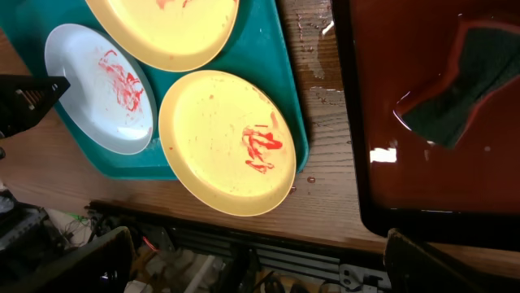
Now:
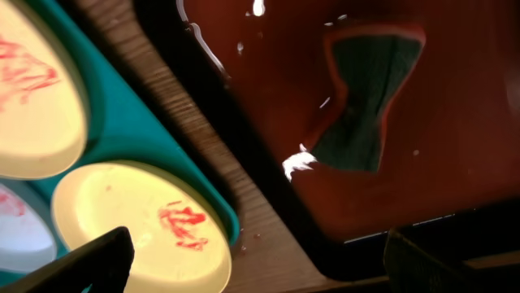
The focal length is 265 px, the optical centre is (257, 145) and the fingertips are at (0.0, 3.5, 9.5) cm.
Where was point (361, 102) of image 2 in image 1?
[469, 85]
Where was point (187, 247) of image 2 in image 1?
[253, 166]
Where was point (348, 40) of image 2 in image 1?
[484, 30]
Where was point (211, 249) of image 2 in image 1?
[273, 175]
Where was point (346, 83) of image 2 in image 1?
[459, 66]
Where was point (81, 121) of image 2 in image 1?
[221, 35]
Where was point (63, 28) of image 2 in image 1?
out of view
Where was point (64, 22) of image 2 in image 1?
out of view
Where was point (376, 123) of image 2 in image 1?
[472, 106]
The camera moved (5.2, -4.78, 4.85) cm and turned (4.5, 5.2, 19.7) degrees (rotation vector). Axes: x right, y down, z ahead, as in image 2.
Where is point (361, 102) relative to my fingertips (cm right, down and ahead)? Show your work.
Match in image 1: (469, 85)
Lens distortion: small
With the camera's turn undone = (469, 85) rotated by (-4.5, -5.2, -19.7) degrees = (402, 51)
Parallax in y = 51 - 102 = -51 px
Pixels from centre = 51 - 145 = -94 px
Depth = (focal length × move down - pixels from centre × move ahead) / parallax = (265 × (-4.78) - (-94) × 4.85) / (-51) = (-1266.7 - (-455.9)) / (-51) = -810.8 / (-51) = 15.9 cm
Right of the camera = (x - centre x) × depth / focal length = (361 - 257) × 15.9 / 265 = 6.2 cm
Down from the camera = (y - centre y) × depth / focal length = (102 - 145) × 15.9 / 265 = -2.6 cm
From the fingertips = (right, down, depth) - fingertips = (6.2, -2.6, 15.9) - (0.0, 3.5, 9.5) = (6.2, -6.1, 6.4) cm
Is that point where the fingertips would close? no
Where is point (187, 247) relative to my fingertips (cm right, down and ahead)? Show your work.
Match in image 1: (253, 166)
Lens distortion: small
With the camera's turn undone = (253, 166) rotated by (-4.5, -5.2, -19.7) degrees = (240, 191)
Parallax in y = 191 - 247 = -56 px
Pixels from centre = 191 - 145 = 46 px
Depth = (focal length × move down - pixels from centre × move ahead) / parallax = (265 × (-4.78) - 46 × 4.85) / (-56) = (-1266.7 - 223.1) / (-56) = -1489.8 / (-56) = 26.6 cm
Right of the camera = (x - centre x) × depth / focal length = (187 - 257) × 26.6 / 265 = -7.0 cm
Down from the camera = (y - centre y) × depth / focal length = (247 - 145) × 26.6 / 265 = 10.2 cm
From the fingertips = (right, down, depth) - fingertips = (-7.0, 10.2, 26.6) - (0.0, 3.5, 9.5) = (-7.0, 6.7, 17.1) cm
Is that point where the fingertips would close? no
